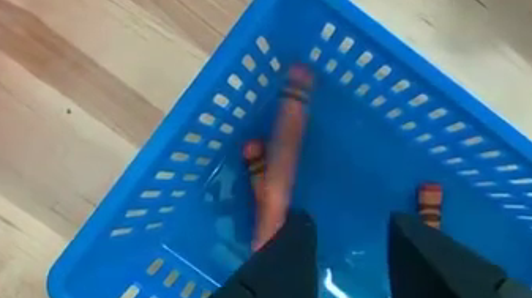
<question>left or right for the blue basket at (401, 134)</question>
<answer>right</answer>
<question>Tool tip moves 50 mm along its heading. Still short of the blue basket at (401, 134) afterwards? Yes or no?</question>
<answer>yes</answer>
